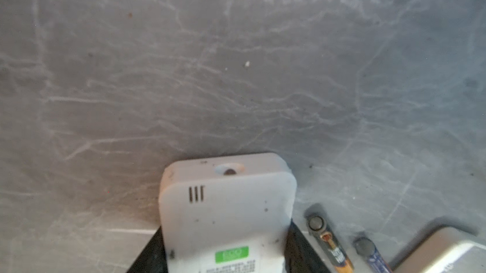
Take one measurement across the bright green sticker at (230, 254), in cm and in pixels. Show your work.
Actual size ~ 1.5 cm
Opposite edges: (215, 258), (248, 251)
Size in pixels = sqrt((248 - 215)**2 + (258 - 251)**2) = 34 px
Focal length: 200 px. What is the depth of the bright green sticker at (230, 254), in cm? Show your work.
Depth = focal length * actual size / size in pixels = 200 * 1.5 / 34 = 8.8 cm
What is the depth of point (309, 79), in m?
0.078
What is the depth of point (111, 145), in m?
0.084
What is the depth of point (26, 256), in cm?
10.4
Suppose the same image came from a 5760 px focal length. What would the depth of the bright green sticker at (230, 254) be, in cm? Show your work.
Depth = focal length * actual size / size in pixels = 5760 * 1.5 / 34 = 254.1 cm
